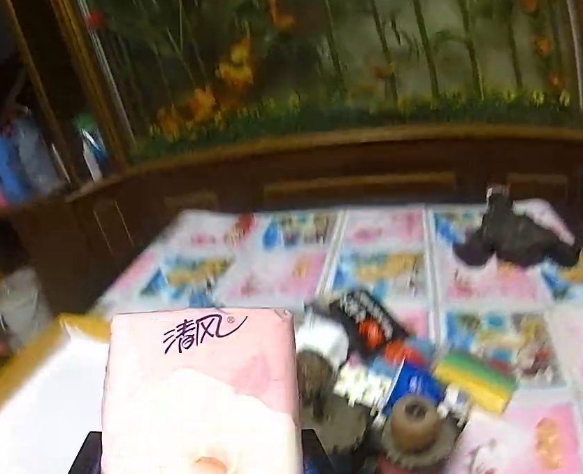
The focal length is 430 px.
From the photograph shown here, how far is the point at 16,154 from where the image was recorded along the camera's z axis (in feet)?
5.278

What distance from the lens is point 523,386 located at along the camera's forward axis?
37.5 cm

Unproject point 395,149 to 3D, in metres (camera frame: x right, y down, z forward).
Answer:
(0.346, -0.293, 1.380)

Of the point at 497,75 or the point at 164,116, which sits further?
the point at 164,116

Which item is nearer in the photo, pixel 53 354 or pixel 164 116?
pixel 53 354

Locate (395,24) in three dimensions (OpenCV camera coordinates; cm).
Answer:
(37.1, -71.6, 128.9)

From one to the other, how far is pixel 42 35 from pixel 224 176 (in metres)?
1.051

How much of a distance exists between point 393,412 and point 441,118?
129.1 centimetres

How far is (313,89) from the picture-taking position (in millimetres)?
1443

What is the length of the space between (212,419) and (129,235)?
5.882 feet

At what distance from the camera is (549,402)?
350 millimetres

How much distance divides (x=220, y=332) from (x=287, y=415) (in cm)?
3.0

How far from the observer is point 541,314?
465 millimetres

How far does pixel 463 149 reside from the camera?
131.9 cm

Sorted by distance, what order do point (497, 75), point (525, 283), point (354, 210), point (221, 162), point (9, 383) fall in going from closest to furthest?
1. point (9, 383)
2. point (525, 283)
3. point (354, 210)
4. point (497, 75)
5. point (221, 162)

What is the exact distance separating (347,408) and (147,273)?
49.0cm

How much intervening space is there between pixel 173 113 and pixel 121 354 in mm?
1583

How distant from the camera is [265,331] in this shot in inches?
4.48

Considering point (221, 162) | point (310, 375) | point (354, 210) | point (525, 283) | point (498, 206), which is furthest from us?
point (221, 162)

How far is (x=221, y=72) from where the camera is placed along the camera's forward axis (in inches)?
57.01

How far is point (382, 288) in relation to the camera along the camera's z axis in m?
0.565

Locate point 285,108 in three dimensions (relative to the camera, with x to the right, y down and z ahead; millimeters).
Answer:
(-6, -458, 1485)
